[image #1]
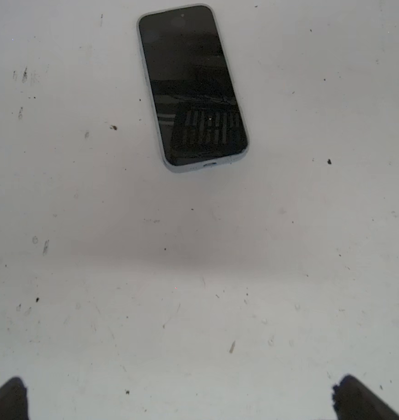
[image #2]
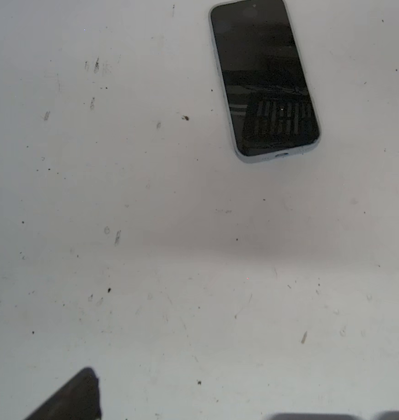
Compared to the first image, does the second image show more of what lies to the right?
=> No.
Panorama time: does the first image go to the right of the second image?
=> Yes.
